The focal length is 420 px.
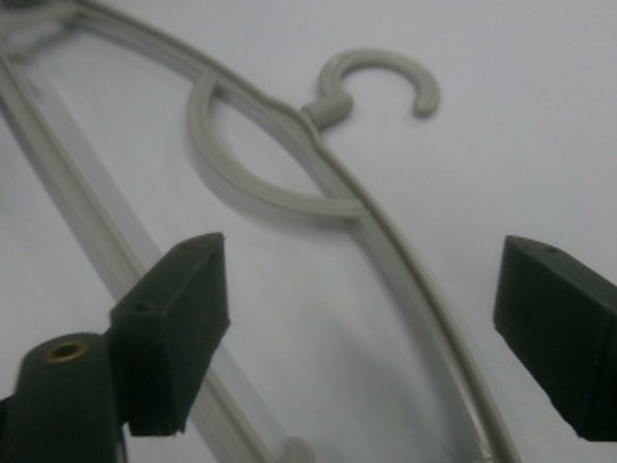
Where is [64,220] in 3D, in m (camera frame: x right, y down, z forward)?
(-0.101, -0.004, 0.177)

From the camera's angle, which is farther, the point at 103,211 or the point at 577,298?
the point at 103,211

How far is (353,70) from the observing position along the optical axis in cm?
23.6

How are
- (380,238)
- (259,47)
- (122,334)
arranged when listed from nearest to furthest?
(122,334), (380,238), (259,47)

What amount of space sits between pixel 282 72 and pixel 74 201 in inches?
4.95

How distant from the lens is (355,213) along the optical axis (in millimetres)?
169

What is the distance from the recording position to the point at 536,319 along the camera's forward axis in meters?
0.08

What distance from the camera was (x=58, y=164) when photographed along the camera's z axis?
7.63 inches

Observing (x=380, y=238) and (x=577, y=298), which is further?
(x=380, y=238)

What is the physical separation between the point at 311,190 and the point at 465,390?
0.10 meters

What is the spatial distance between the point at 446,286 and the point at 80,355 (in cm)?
13.2

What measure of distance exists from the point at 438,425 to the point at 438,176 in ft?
0.35

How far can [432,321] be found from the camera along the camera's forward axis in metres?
0.15

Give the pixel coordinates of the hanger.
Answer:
[247,190]

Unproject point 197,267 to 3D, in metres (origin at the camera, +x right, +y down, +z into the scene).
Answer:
(-0.022, 0.007, 0.082)

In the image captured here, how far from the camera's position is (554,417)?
0.441 feet

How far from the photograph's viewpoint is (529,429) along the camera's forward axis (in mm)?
132

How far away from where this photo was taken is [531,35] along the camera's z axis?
10.22 inches
